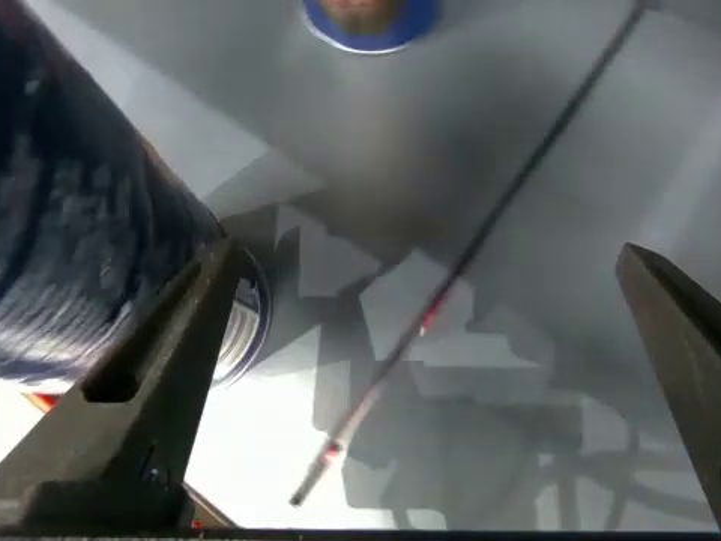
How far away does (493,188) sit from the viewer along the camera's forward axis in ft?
0.721

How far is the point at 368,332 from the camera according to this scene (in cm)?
19.9

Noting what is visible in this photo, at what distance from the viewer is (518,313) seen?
200 millimetres

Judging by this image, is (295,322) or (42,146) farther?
(295,322)

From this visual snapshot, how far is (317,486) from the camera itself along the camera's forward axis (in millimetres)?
181

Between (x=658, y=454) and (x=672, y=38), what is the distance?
206 mm

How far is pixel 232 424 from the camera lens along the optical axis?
19.0 cm

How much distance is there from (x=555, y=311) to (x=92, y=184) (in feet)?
0.557

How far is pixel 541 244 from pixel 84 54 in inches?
9.30

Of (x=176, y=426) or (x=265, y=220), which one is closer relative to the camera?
(x=176, y=426)

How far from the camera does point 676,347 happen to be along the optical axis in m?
0.094

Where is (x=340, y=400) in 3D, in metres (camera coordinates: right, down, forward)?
(-0.008, 0.050, 0.191)

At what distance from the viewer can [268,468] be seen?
18.4 centimetres

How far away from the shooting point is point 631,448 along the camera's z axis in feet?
0.591

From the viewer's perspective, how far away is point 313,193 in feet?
0.726

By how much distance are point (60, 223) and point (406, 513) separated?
0.475 ft

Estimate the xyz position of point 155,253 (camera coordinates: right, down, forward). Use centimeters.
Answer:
(-5.2, -0.4, 13.0)

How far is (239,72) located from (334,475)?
0.188 meters

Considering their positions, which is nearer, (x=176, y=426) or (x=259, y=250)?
(x=176, y=426)

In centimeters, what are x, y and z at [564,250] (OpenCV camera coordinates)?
(8.9, -0.9, 20.8)

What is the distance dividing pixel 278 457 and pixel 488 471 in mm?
78
